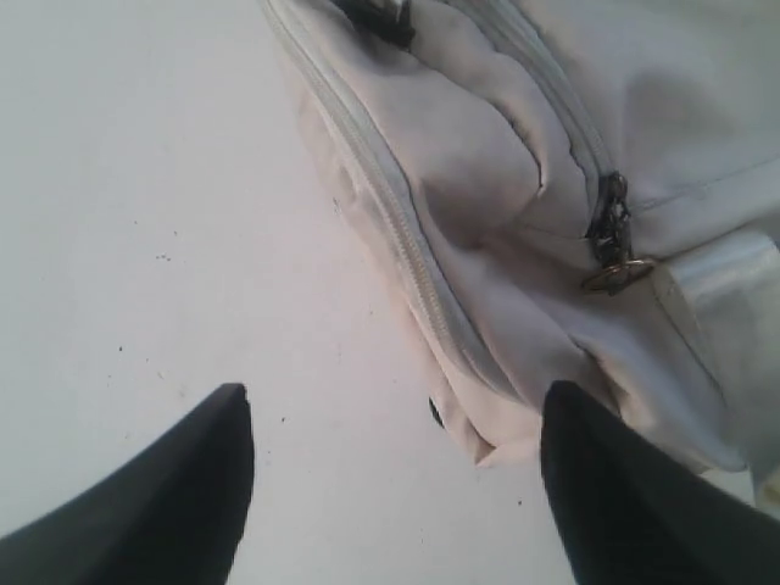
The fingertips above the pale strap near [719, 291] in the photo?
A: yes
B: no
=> B
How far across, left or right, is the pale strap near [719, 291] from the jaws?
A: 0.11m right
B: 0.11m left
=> A
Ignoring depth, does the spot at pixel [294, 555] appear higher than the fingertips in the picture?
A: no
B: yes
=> A
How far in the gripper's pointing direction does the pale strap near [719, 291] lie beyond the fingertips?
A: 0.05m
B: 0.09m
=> B
